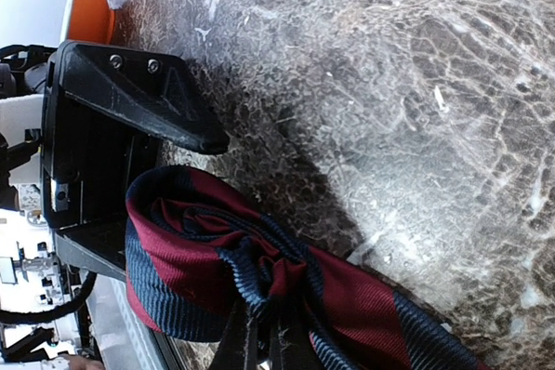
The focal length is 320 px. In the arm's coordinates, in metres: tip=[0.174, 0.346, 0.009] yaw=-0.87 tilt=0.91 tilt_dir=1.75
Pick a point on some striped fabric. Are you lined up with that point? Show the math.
Striped fabric: at (202, 249)
Going straight down, the gripper lands at: (263, 308)
Offset right in the image: about -0.001 m
Offset up in the image: about 0.025 m
Image right, in the arm's axes = (cos(yaw), sin(yaw)) = (cos(-0.87), sin(-0.87)) = (0.645, -0.764)
Image up, in the arm's axes = (-sin(yaw), cos(yaw)) = (0.764, 0.645)
Move = offset right * image right + offset up * image up = -0.001 * (0.645, -0.764) + 0.025 * (0.764, 0.645) = (0.018, 0.017) m
New position = tip + move = (0.174, 0.346) + (0.018, 0.017) = (0.192, 0.363) m
Distance to move = sqrt(0.018^2 + 0.017^2) = 0.025 m
Lined up (within 0.02 m)? 0.025 >= 0.02, so no
